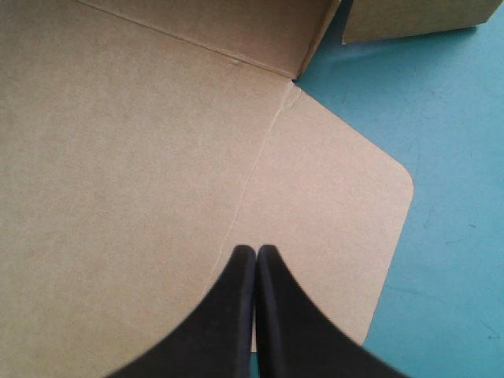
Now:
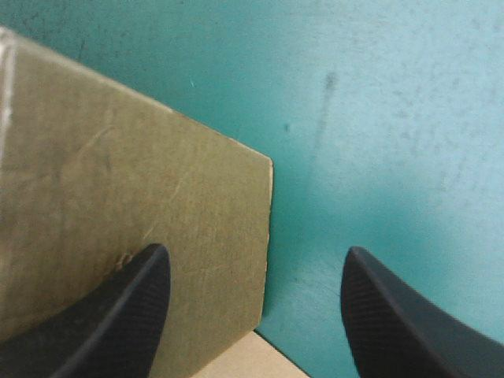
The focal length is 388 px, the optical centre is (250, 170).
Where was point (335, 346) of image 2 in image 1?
[397, 116]
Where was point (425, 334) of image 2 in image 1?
on the gripper
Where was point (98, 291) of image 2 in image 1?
on the gripper
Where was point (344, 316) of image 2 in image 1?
on the gripper
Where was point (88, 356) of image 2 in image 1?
on the gripper
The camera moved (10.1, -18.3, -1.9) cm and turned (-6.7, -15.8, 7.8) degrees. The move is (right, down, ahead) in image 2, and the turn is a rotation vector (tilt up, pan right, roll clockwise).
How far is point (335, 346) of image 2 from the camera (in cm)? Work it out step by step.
In image 1: (397, 116)
Lens distortion: small
With the camera's turn undone = (397, 116) rotated by (6.7, 15.8, -7.8) degrees = (530, 24)
Shift in y = 24 − 346 = -322 px
Pixels from centre = 24 − 170 = -146 px
Depth = (focal length × move down − pixels from centre × move ahead) / shift = (388 × (-18.3) − (-146) × (-1.9)) / (-322) = (-7100.4 − 277.4) / (-322) = -7377.8 / (-322) = 22.9 cm
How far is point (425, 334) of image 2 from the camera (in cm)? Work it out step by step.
In image 1: it moves with the camera, so can't triangulate
Estimated depth ≈ 7.5 cm
